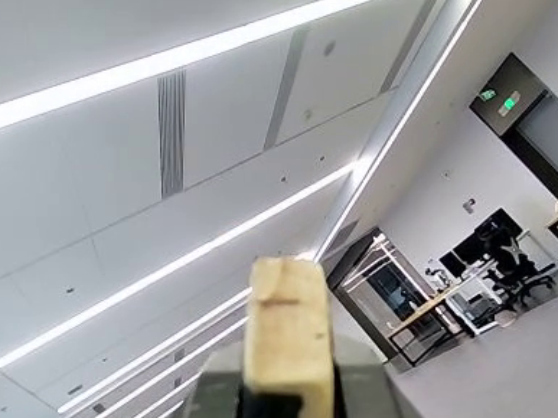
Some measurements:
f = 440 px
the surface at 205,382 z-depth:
7 centimeters
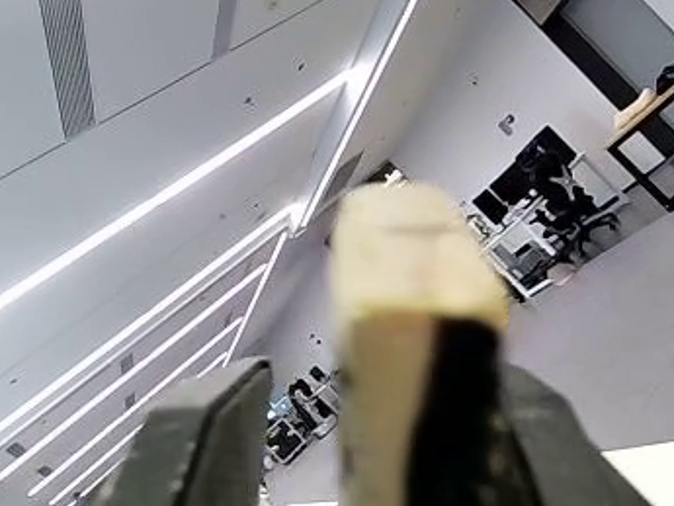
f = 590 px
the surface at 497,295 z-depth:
6 centimeters
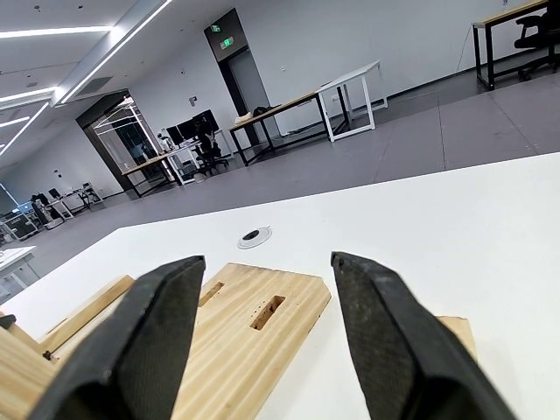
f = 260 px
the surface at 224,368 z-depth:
18 centimeters
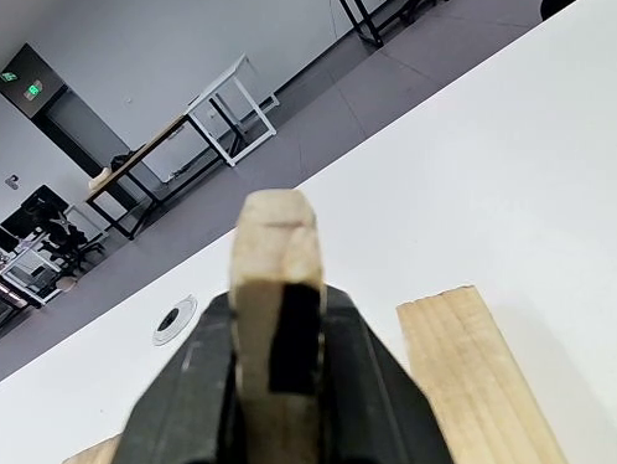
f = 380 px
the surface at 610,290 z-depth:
16 centimeters
